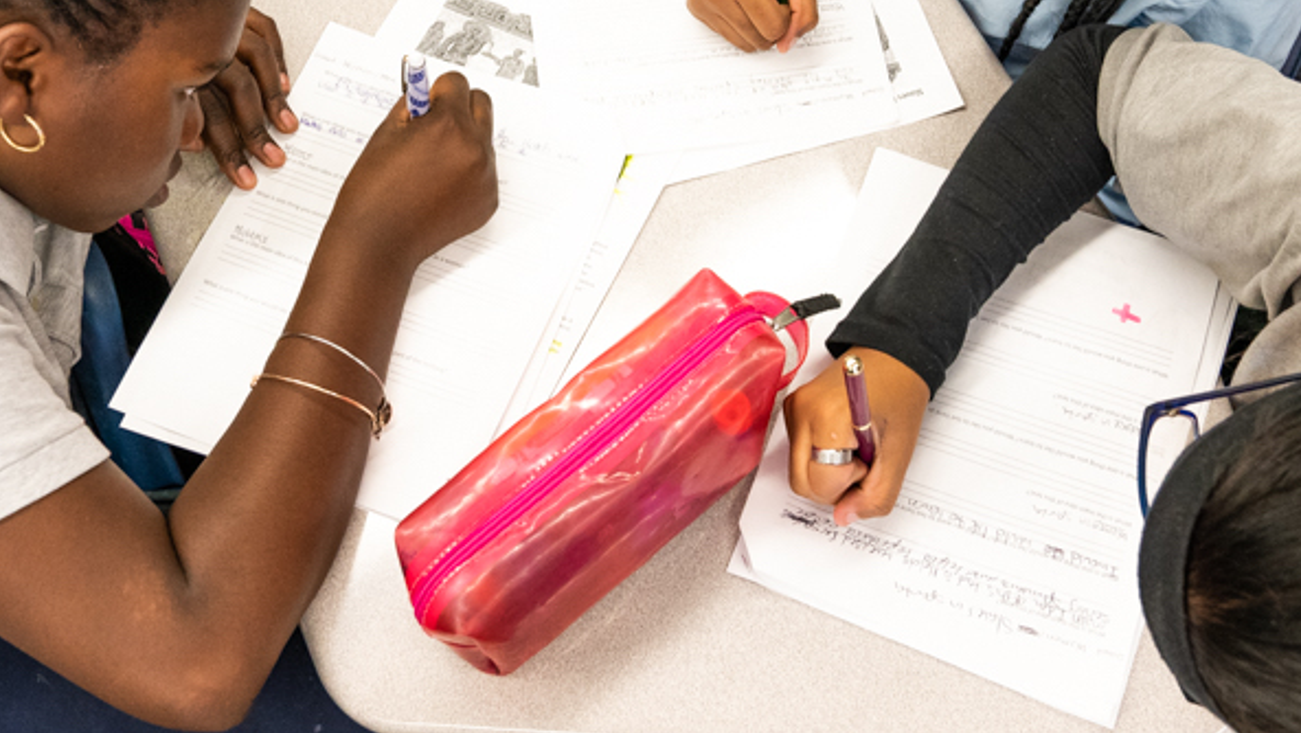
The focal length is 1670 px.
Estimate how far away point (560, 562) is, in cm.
73.1
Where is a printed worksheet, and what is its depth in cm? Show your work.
Pixel: (1008, 461)
Edges: (929, 650), (1109, 224)
Size in the image = sqrt((1109 - 929)**2 + (650 - 224)**2) = 462 px
Physical size ~ 22.5 cm
Depth = focal length * physical size / size in the image = 1670 * 22.5 / 462 = 81.3 cm
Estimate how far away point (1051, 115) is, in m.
0.87
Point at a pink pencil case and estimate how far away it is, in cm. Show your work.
Pixel: (602, 472)
Edges: (426, 630), (830, 301)
Size in the image = sqrt((830 - 426)**2 + (630 - 301)**2) = 521 px
Physical size ~ 23.2 cm
Depth = focal length * physical size / size in the image = 1670 * 23.2 / 521 = 74.4 cm
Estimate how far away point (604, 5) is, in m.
0.94
